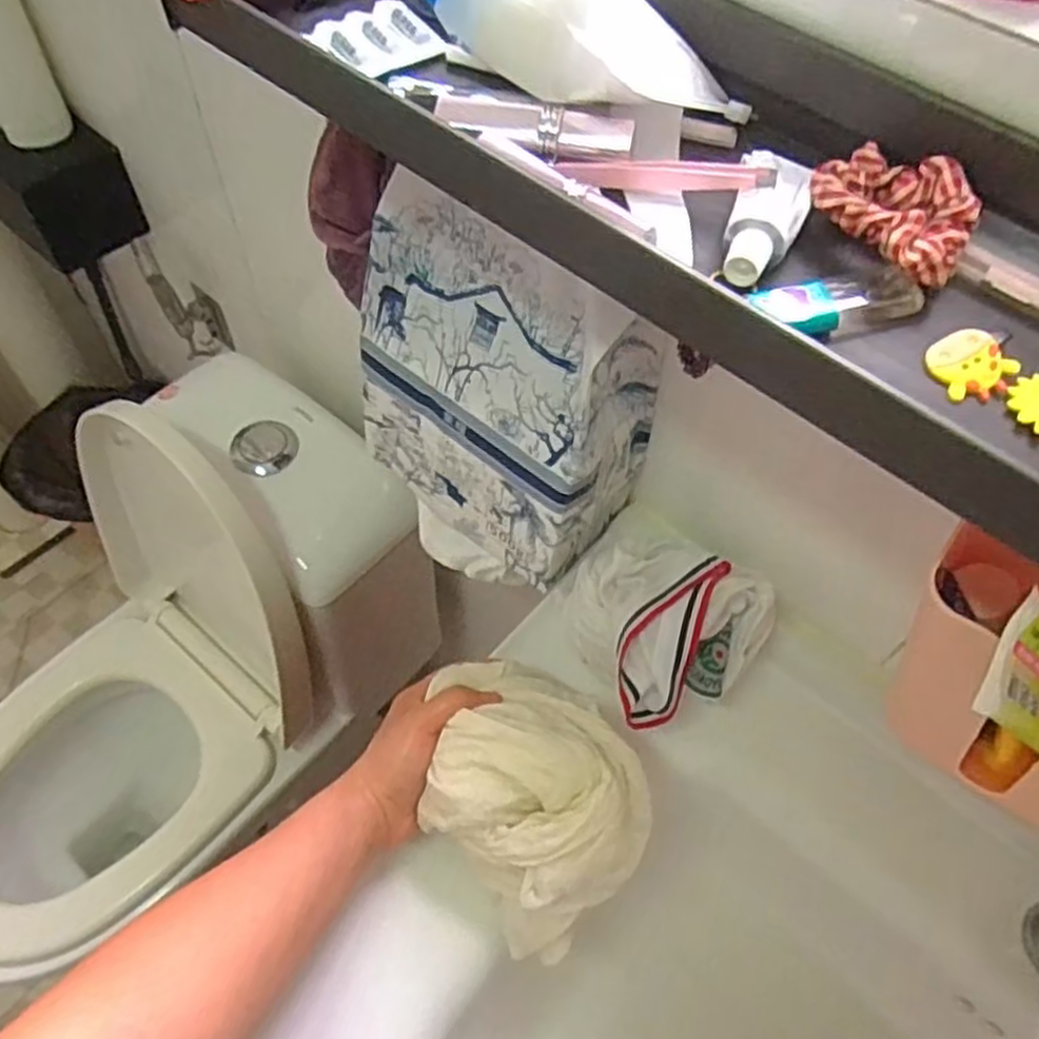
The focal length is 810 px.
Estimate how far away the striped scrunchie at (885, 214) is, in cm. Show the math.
Edges: (815, 167), (957, 265)
True size: about 6.8 cm
Size in pixels = sqrt((957 - 815)^2 + (265 - 167)^2) = 173 px
Depth = focal length * true size / size in pixels = 810 * 6.8 / 173 = 31.8 cm
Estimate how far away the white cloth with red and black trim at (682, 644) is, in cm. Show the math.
Edges: (571, 623), (773, 623)
True size: about 14.2 cm
Size in pixels = 773 - 571 = 202 px
Depth = focal length * true size / size in pixels = 810 * 14.2 / 202 = 56.9 cm
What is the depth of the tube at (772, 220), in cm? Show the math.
Edges: (772, 153), (741, 289)
True size: about 5.8 cm
Size in pixels = sqrt((772 - 741)^2 + (289 - 153)^2) = 139 px
Depth = focal length * true size / size in pixels = 810 * 5.8 / 139 = 33.8 cm
